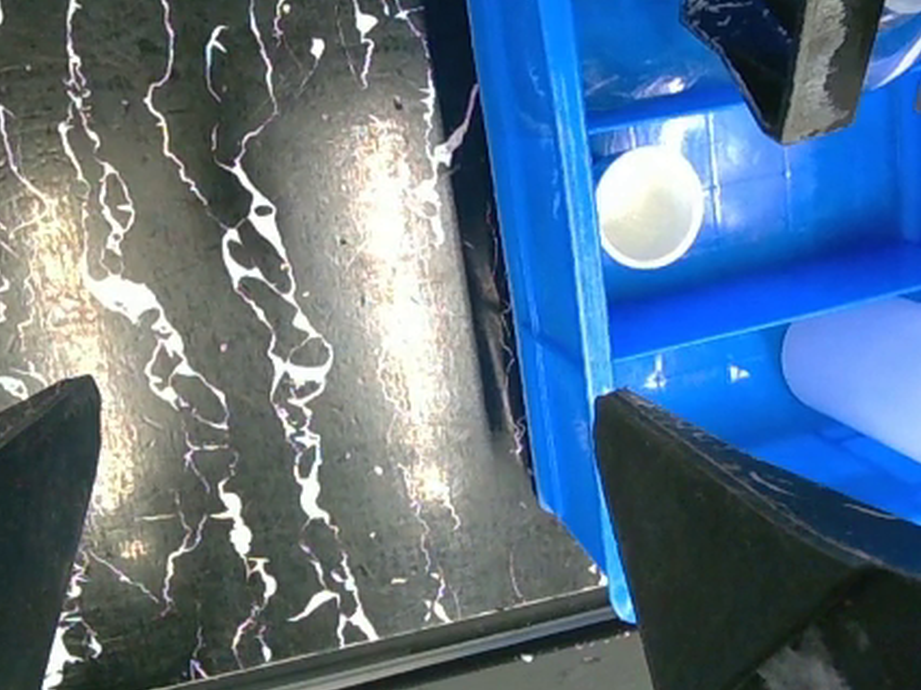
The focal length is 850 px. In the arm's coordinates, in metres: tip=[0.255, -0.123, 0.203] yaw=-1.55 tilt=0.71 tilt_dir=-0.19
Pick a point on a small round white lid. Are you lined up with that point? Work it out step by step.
Small round white lid: pixel (645, 208)
Spot straight below the gripper: (269, 253)
Gap right in the image ≈ 0.136 m
Gap up in the image ≈ 0.022 m
Image right, in the arm's axes = (cos(yaw), sin(yaw)) = (cos(-1.55), sin(-1.55)) = (0.021, -1.000)
Image up, in the arm's axes = (-sin(yaw), cos(yaw)) = (1.000, 0.021)
Move = gap right × image right + gap up × image up = 0.136 × (0.021, -1.000) + 0.022 × (1.000, 0.021) = (0.025, -0.136) m
Target = tip + move = (0.255, -0.123) + (0.025, -0.136) = (0.280, -0.259) m
Distance to move = √(0.025² + (-0.136)²) = 0.138 m
Lined up (within 0.02 m)? 0.138 ≥ 0.02, so no
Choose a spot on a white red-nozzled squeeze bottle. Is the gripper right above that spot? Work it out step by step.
White red-nozzled squeeze bottle: pixel (911, 381)
Spot straight below the gripper: (269, 253)
Gap right in the image ≈ 0.228 m
Gap up in the image ≈ -0.038 m
Image right, in the arm's axes = (cos(yaw), sin(yaw)) = (cos(-1.55), sin(-1.55)) = (0.021, -1.000)
Image up, in the arm's axes = (-sin(yaw), cos(yaw)) = (1.000, 0.021)
Move = gap right × image right + gap up × image up = 0.228 × (0.021, -1.000) + (-0.038) × (1.000, 0.021) = (-0.033, -0.229) m
Target = tip + move = (0.255, -0.123) + (-0.033, -0.229) = (0.222, -0.352) m
Distance to move = √((-0.033)² + (-0.229)²) = 0.231 m
Lined up (within 0.02 m)? 0.231 ≥ 0.02, so no
